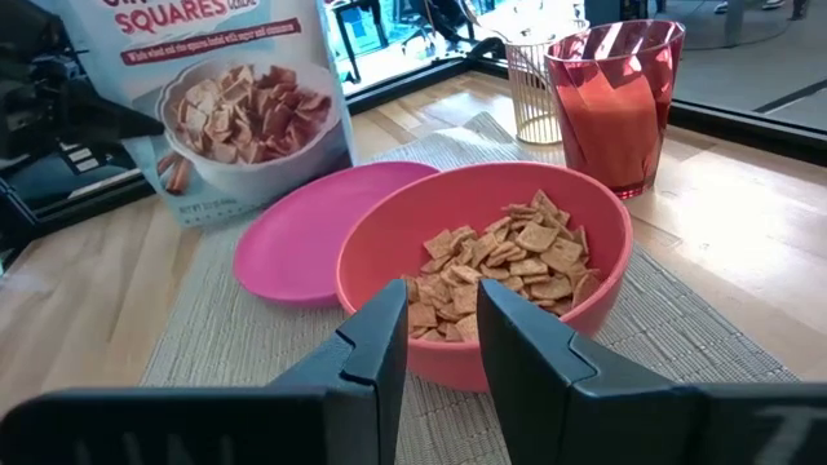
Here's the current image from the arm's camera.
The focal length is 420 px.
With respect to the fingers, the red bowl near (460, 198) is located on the right.
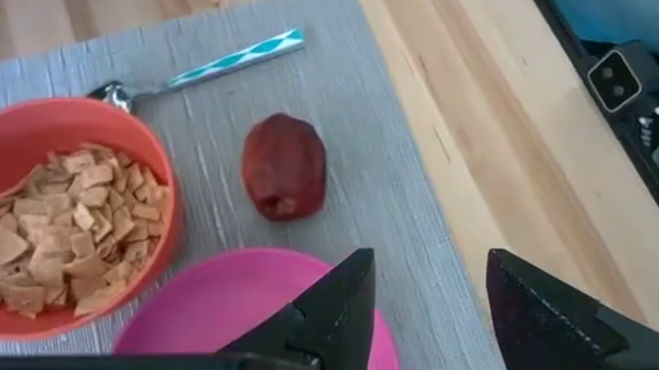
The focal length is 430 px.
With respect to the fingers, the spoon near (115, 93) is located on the left.
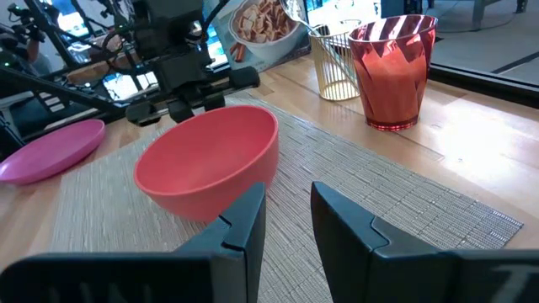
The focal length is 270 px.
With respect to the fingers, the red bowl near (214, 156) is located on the left.
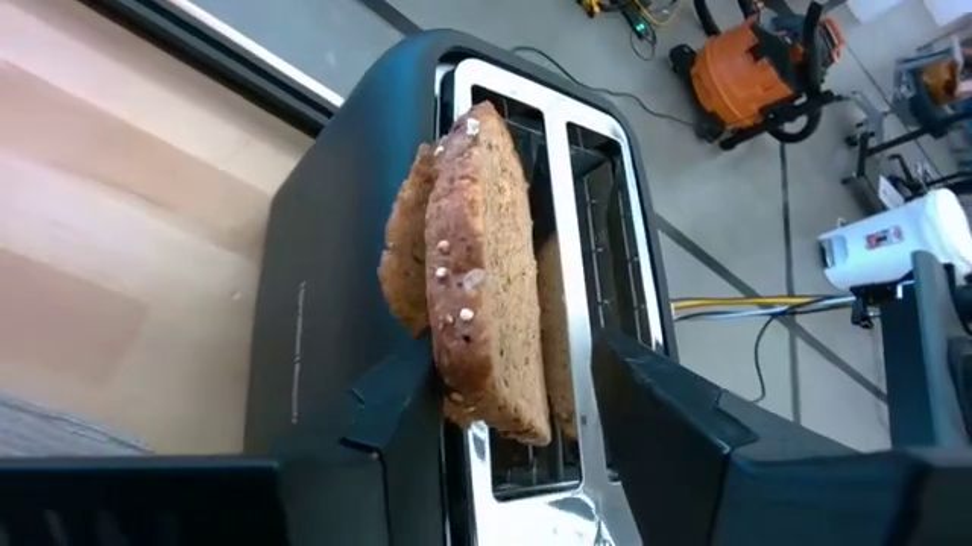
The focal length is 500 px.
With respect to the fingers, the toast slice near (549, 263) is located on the right.
